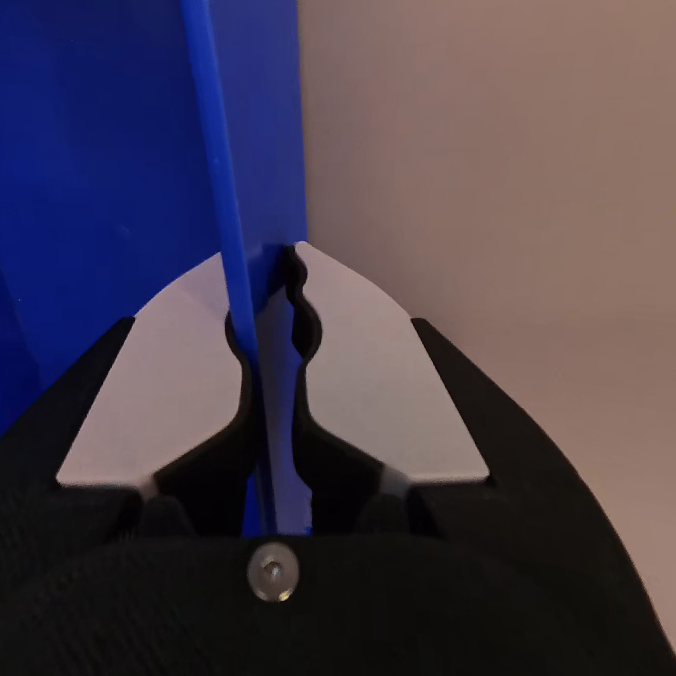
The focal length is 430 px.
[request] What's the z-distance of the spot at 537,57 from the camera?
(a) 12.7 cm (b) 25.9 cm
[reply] a
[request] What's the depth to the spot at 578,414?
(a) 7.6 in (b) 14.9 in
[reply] a
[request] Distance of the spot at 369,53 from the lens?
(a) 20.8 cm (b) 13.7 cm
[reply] b
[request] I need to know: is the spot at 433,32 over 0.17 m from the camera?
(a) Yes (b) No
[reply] b
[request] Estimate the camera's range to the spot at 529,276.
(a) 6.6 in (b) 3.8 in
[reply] a
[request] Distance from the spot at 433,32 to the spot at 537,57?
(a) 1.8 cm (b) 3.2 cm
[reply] b
